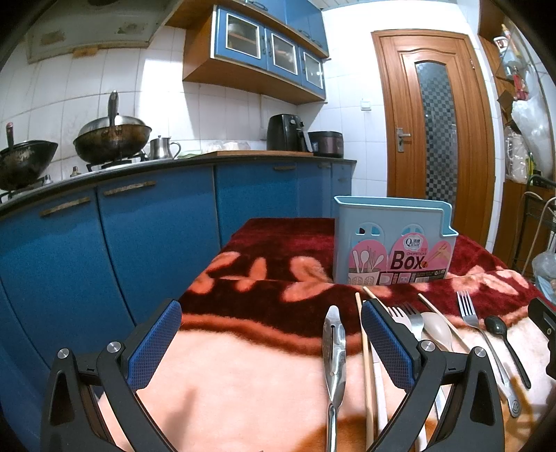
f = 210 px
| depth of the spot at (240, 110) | 49.5 in. |
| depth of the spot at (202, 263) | 27.5 in. |
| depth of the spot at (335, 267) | 11.4 in. |
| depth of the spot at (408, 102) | 42.8 in. |
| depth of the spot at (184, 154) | 40.4 in. |
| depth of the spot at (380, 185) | 57.2 in. |
